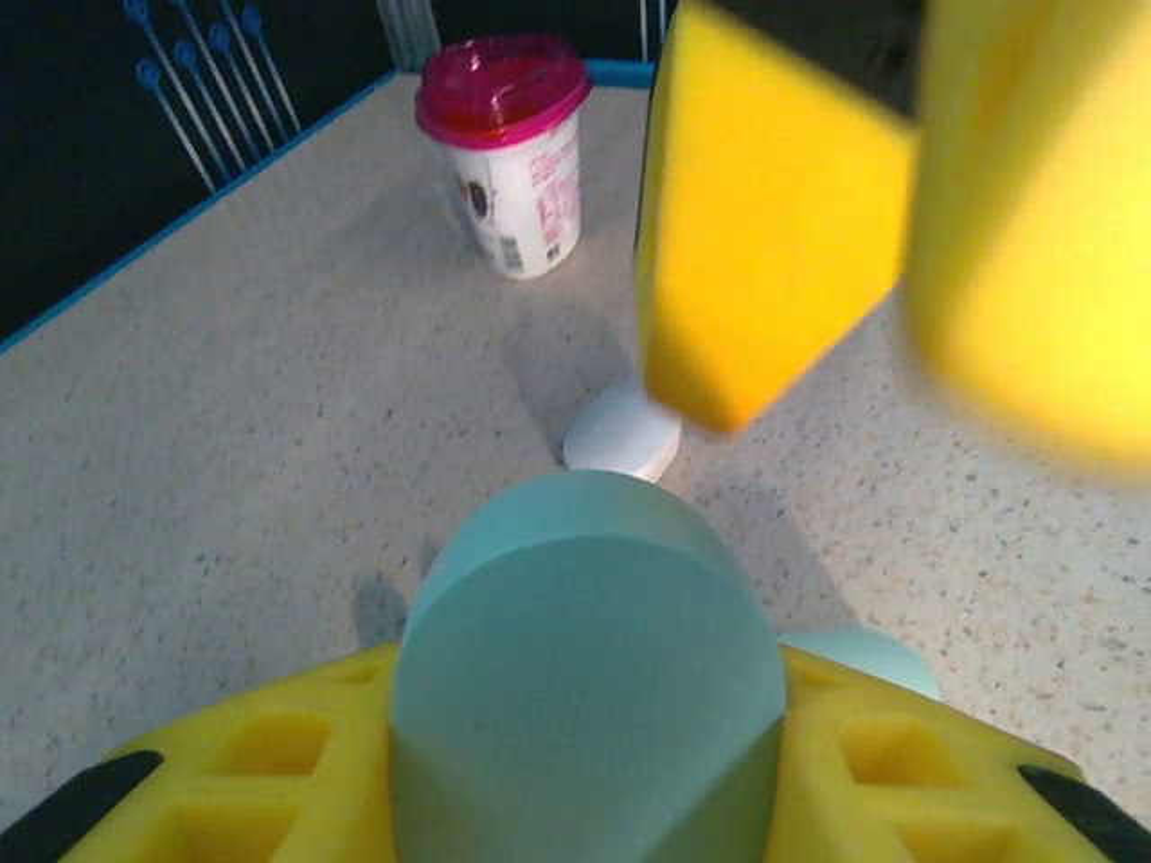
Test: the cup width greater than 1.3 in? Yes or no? Yes
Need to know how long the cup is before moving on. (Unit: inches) 4.7
